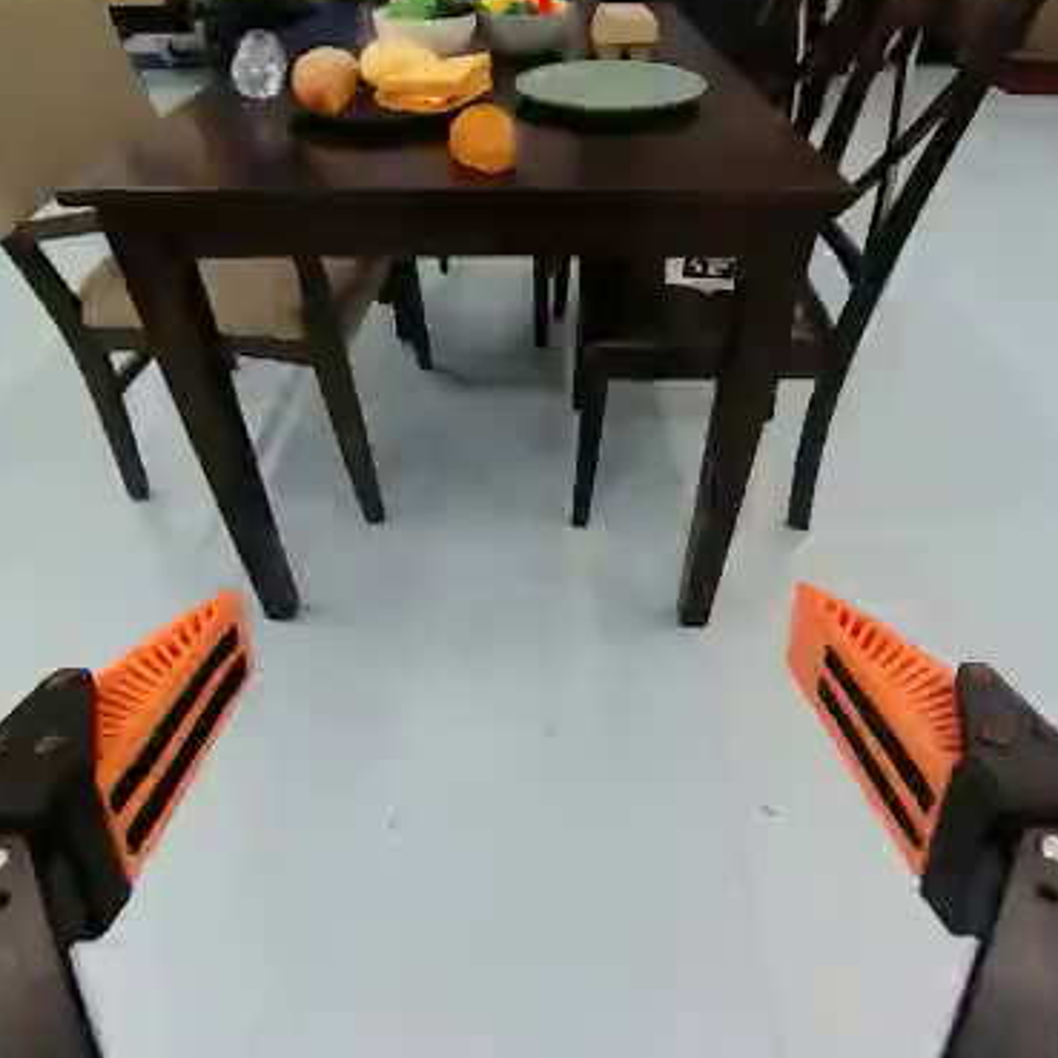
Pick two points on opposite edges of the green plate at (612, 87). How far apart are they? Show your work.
Real span ≈ 25.1 cm
Edge pixels: (517, 87), (706, 87)
Span in pixels = 706 - 517 = 189 px
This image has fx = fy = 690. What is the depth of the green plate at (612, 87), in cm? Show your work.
Depth = focal length · real span / span in pixels = 690 · 25.1 / 189 = 91.6 cm
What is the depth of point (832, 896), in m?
0.824
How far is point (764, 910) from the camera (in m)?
0.814
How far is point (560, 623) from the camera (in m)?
1.117
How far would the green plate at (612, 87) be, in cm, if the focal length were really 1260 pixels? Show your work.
Depth = focal length · real span / span in pixels = 1260 · 25.1 / 189 = 167.3 cm
